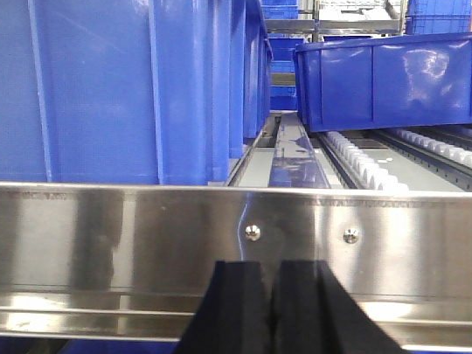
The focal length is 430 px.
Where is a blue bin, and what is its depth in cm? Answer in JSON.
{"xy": [470, 77], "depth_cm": 84.3}
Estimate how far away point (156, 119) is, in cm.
26.5
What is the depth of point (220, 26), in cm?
28.1
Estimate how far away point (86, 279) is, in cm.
25.4
